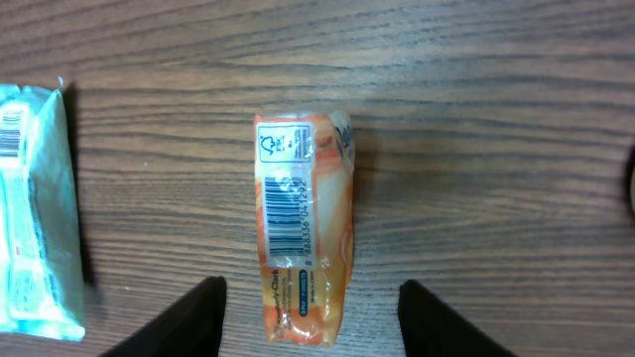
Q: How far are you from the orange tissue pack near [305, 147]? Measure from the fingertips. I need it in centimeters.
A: 4.4
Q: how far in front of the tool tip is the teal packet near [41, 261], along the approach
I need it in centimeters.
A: 5.1
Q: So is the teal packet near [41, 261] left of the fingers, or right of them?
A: left
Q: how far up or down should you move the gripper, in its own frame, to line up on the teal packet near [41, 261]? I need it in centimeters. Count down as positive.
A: 3.1
